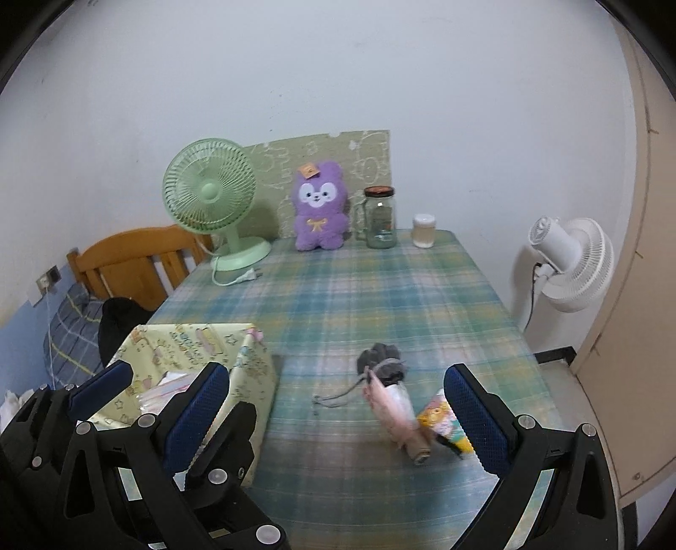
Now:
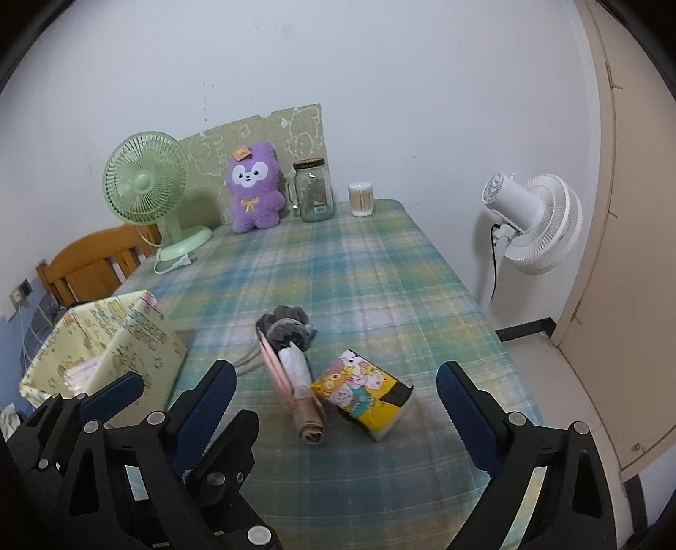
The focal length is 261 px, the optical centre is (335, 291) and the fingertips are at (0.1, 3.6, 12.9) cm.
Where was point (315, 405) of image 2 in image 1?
[424, 434]
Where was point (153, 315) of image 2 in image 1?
[259, 349]
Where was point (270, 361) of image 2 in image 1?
[383, 397]
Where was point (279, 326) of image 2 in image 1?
[386, 366]
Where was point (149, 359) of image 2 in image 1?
[257, 393]
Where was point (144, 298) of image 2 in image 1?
[251, 333]
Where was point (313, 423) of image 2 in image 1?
[426, 449]
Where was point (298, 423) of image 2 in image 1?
[413, 450]
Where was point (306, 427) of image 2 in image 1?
[422, 452]
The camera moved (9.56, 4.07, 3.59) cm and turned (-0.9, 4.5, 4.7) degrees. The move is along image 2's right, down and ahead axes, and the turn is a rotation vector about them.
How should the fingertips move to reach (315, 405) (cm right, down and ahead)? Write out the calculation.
Same point in image 1: (424, 434)
Lens distortion: too large to triangulate
Depth ≈ 18.9 cm
Right of the camera ≈ -1.6 cm
Down from the camera ≈ 8.9 cm
From the fingertips = (right, down, depth) − fingertips = (-1.6, 8.9, 18.9) − (0.1, 3.6, 12.9) = (-1.7, 5.3, 6.0) cm
Would closing now pinch that exact spot? no
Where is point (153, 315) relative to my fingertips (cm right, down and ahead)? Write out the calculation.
Same point in image 1: (259, 349)
Lens distortion: too large to triangulate
Depth ≈ 22.6 cm
Right of the camera ≈ -19.4 cm
Down from the camera ≈ 2.6 cm
From the fingertips = (right, down, depth) − fingertips = (-19.4, 2.6, 22.6) − (0.1, 3.6, 12.9) = (-19.5, -1.0, 9.7) cm
Would closing now pinch that exact spot? no
